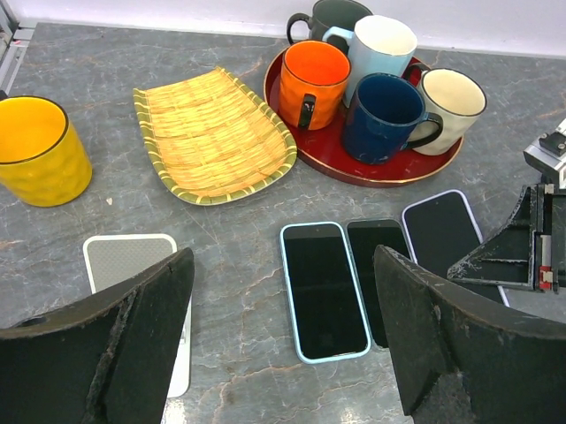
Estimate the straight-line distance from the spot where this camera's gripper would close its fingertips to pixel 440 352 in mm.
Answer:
78

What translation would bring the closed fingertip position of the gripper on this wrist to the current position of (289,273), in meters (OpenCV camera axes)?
(0.003, 0.046, 0.224)

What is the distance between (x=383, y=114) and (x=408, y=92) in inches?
1.73

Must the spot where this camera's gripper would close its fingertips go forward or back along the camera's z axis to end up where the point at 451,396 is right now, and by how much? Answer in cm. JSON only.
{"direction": "back", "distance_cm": 7.0}

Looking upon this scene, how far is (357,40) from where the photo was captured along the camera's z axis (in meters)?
0.427

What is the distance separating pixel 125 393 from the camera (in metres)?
0.088

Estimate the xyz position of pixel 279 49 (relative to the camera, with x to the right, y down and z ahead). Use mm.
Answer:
(-14, -272, 574)

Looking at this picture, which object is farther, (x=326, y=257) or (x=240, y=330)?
(x=326, y=257)

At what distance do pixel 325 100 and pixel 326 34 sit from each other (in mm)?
94

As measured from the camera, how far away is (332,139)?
484 millimetres

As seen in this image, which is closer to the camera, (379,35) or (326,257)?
(326,257)

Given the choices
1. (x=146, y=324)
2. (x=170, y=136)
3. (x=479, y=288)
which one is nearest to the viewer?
(x=146, y=324)

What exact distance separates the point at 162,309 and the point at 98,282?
0.179m

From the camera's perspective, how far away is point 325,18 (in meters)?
0.485

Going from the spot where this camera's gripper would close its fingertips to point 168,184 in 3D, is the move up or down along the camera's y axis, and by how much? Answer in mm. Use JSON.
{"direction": "up", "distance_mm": 50}

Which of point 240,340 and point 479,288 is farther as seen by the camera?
point 479,288

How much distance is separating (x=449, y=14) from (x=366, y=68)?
32.1 cm

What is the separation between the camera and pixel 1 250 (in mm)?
352

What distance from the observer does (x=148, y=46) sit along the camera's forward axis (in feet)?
1.758

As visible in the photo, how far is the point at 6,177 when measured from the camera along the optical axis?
325mm

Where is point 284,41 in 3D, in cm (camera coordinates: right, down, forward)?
(-0.6, -29.1, 58.6)

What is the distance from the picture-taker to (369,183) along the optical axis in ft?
1.448

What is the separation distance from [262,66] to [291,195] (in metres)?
0.243

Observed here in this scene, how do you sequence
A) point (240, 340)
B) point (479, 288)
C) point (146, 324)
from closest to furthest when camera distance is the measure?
point (146, 324) < point (240, 340) < point (479, 288)

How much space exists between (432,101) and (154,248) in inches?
14.28

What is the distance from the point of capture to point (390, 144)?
430 mm

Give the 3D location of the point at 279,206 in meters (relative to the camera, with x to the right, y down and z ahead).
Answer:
(-0.011, -0.009, 0.424)
